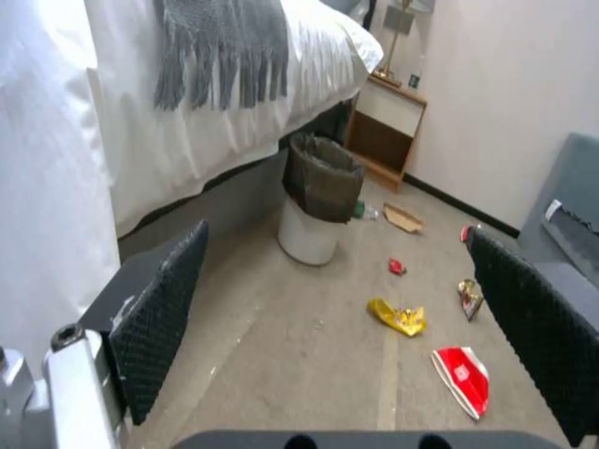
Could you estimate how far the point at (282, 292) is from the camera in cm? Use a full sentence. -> The point at (282, 292) lies at roughly 82.9 cm from the camera.
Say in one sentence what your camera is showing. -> A bedroom floor with litter scattered on it, seen between two black gripper fingers.
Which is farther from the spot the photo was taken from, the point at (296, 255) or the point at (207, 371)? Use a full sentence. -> Measured from the camera, the farther of the point at (296, 255) and the point at (207, 371) is the point at (296, 255).
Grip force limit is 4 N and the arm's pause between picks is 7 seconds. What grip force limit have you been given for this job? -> 4 N
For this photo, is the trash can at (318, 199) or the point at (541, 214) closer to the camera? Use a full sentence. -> Of the point at (541, 214) and the trash can at (318, 199), the one nearer the lens is the trash can at (318, 199).
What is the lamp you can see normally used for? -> Lighting a room
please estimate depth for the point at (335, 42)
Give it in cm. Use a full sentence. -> The depth of the point at (335, 42) is 118.2 cm.
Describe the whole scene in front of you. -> A bed with white bedding and a grey fringed throw is on the left, with a wooden nightstand and a lamp further back. A white bin with a dark liner stands beside the bed, and crumpled wrappers and other litter are on the floor. Part of a grey-blue seat is visible on the right.
